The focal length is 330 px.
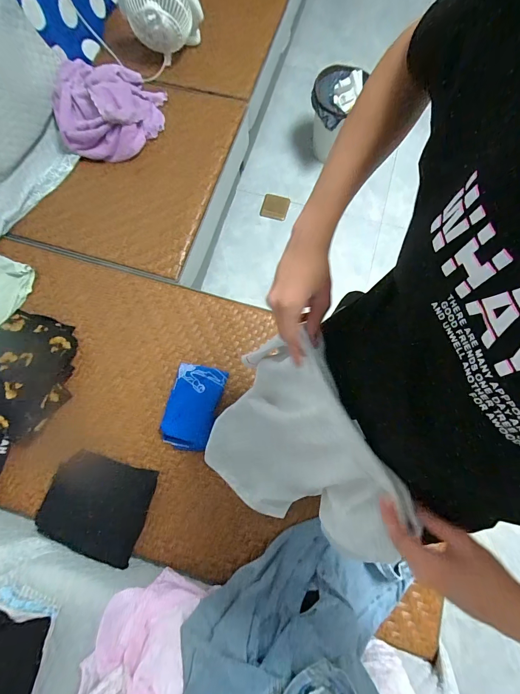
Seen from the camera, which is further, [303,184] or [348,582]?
[303,184]

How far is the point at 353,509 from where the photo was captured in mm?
433

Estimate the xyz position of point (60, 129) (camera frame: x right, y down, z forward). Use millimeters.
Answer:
(-608, -662, 1006)

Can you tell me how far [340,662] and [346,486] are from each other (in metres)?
0.39

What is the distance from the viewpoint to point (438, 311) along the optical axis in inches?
9.93

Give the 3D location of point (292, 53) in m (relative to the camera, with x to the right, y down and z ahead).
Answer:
(0.152, -1.369, 1.542)

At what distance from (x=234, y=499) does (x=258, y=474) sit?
0.381ft

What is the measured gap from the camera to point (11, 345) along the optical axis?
0.86 metres

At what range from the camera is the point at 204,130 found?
107.1 cm

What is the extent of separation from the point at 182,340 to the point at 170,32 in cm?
95.3

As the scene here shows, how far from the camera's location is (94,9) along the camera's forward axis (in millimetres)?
1040

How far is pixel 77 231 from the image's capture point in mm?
994

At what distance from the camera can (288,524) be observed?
2.620ft

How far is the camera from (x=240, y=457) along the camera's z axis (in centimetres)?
78.1

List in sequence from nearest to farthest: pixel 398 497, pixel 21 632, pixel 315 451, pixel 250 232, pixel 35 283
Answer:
1. pixel 398 497
2. pixel 315 451
3. pixel 21 632
4. pixel 35 283
5. pixel 250 232

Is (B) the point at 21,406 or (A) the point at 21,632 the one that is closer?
(A) the point at 21,632

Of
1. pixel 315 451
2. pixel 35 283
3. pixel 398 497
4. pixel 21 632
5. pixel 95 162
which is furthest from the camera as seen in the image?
pixel 95 162

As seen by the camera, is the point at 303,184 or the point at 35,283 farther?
the point at 303,184

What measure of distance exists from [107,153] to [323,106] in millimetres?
831

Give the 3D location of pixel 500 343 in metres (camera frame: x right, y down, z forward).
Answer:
(0.150, -0.002, 0.205)

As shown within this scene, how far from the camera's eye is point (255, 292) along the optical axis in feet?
4.41

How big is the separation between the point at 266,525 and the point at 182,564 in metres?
0.21

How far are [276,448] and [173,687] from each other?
1.421ft
